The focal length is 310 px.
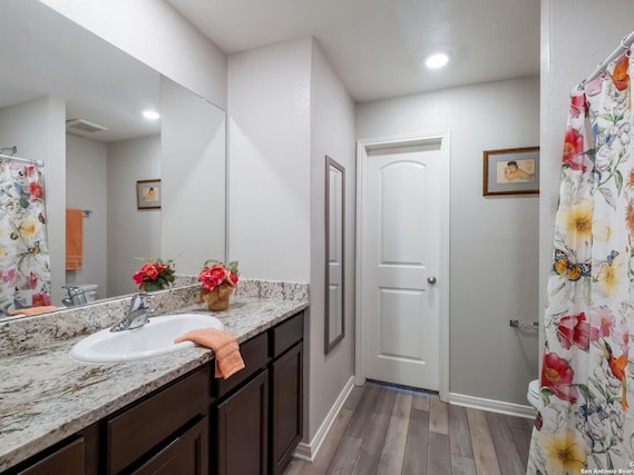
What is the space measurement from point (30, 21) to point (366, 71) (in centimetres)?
180

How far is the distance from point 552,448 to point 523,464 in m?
0.70

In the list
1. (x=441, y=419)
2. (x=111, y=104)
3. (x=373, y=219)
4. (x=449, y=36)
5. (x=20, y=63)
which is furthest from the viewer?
(x=373, y=219)

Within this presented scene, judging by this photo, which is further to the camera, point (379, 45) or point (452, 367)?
point (452, 367)

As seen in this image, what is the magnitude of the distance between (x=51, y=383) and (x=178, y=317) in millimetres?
619

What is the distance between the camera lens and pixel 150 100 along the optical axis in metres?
1.56

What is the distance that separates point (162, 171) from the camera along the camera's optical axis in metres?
1.64

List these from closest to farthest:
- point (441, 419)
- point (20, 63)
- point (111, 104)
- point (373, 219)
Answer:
point (20, 63), point (111, 104), point (441, 419), point (373, 219)

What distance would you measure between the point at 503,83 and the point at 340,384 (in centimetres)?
257

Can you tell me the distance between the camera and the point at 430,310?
2.53 metres

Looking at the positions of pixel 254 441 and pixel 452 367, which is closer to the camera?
pixel 254 441

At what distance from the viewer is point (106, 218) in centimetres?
139

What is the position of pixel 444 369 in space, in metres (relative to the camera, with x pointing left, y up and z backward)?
(-1.00, -1.05, -2.40)

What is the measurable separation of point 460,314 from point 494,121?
4.87 feet

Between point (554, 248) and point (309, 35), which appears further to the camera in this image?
point (309, 35)

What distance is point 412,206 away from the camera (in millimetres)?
2571

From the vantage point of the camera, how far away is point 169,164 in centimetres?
168

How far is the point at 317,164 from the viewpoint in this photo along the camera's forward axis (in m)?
1.88

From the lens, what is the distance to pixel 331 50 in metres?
1.96

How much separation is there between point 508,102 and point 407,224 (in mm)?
1148

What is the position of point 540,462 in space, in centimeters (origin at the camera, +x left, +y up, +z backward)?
(-90, -91, -122)

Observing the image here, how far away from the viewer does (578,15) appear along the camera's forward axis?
126 centimetres

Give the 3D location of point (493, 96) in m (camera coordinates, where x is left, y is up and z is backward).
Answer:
(-1.32, 1.06, -2.28)
